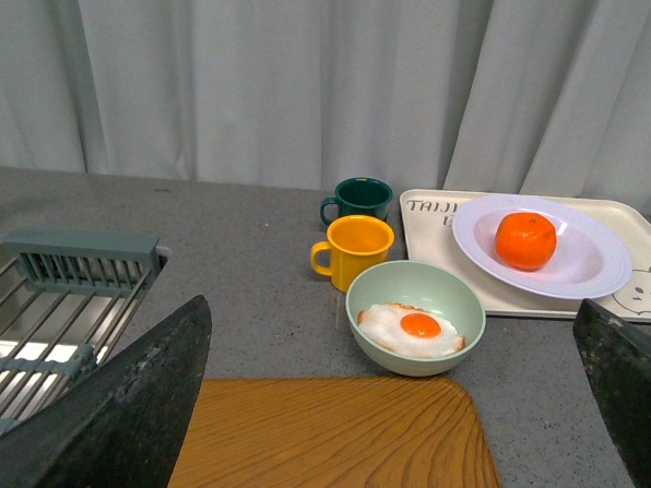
Q: The gripper must shift which way to line up with the pale green bowl at (413, 283), left or right?
A: Right
Q: Give me the depth of the pale green bowl at (413, 283). A rough figure will do.
A: 486mm
Q: sideways and vertical correction to aim the gripper at the wooden board at (353, 430)? A rough figure will do.
A: 6mm left, 256mm down
